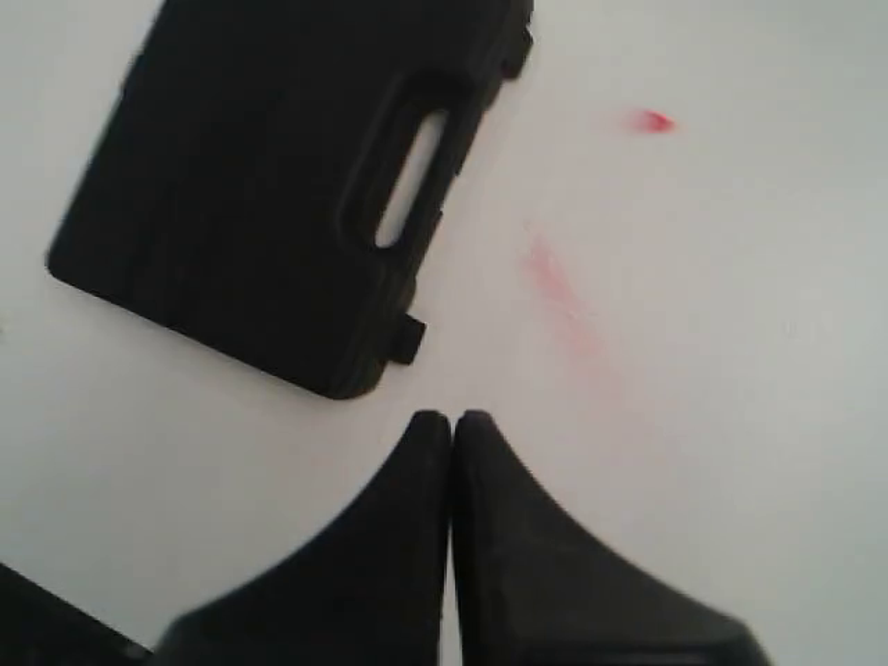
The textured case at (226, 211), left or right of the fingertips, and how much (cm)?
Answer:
Left: 12.3 centimetres
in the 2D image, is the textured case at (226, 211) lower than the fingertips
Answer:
No
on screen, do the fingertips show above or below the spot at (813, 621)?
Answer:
Above
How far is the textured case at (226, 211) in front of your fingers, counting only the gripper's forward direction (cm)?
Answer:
~29.1 centimetres
